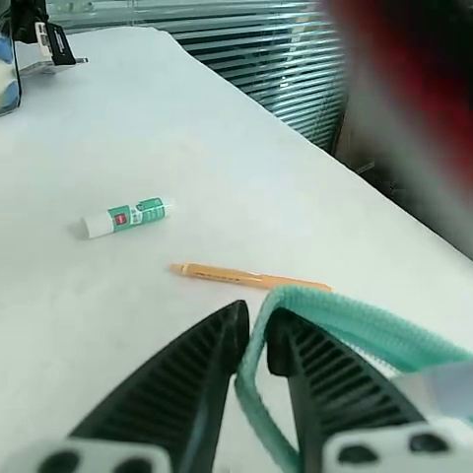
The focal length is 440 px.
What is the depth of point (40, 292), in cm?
26.6
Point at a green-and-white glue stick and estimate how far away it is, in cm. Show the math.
Position in the image: (123, 217)
Edges: (86, 227), (171, 204)
Size in pixels = √((171 − 86)² + (227 − 204)²) = 88 px
Physical size ≈ 5.7 cm
Depth = focal length × physical size ÷ size in pixels = 440 × 5.7 ÷ 88 = 28.5 cm
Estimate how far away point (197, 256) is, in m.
0.300
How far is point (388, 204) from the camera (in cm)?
36.8
